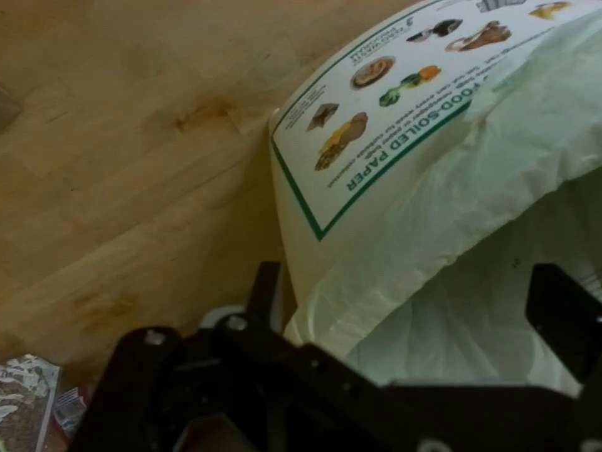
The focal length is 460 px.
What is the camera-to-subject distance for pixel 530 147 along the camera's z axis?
15.8cm

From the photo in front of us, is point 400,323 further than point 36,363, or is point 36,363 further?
point 36,363

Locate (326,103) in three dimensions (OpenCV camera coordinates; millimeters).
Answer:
(16, -74, 279)

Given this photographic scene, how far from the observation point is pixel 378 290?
0.162 meters

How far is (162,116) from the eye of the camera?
12.22 inches

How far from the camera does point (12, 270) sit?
34.7cm

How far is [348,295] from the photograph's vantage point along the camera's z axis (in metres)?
0.167

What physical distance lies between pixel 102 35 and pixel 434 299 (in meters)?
0.257

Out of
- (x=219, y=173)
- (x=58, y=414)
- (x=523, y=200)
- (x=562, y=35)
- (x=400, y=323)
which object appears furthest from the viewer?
(x=58, y=414)

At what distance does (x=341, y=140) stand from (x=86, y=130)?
0.170 metres

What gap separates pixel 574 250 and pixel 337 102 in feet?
0.561

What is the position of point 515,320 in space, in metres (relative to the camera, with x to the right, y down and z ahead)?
(0.126, 0.055, 0.265)

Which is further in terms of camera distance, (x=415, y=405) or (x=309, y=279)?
(x=309, y=279)

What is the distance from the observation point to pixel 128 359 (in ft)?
0.330

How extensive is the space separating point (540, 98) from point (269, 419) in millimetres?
144

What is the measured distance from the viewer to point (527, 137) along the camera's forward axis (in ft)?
0.524

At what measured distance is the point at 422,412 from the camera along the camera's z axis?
84 mm

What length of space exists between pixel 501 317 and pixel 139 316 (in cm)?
29.9

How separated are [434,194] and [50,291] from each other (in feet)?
1.065

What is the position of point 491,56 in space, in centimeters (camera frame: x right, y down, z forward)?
(9.1, -8.2, 21.8)

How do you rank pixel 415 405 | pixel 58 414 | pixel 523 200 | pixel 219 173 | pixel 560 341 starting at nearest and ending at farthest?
pixel 415 405, pixel 560 341, pixel 523 200, pixel 219 173, pixel 58 414

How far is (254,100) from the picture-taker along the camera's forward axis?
1.056ft

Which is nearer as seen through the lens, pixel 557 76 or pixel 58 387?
pixel 557 76
